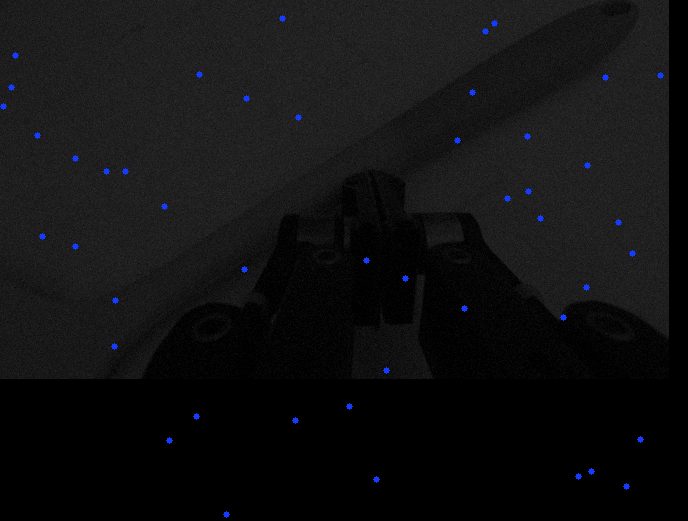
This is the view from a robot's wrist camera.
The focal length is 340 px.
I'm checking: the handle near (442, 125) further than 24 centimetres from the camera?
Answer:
Nope.
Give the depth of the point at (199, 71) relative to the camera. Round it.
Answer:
16 centimetres.
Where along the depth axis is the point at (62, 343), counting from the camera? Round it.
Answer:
8 centimetres.
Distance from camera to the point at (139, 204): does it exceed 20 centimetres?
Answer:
Nope.
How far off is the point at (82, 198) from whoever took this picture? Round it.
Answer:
13 centimetres.
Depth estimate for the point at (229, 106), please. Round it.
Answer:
14 centimetres.
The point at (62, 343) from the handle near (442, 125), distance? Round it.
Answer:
11 centimetres.
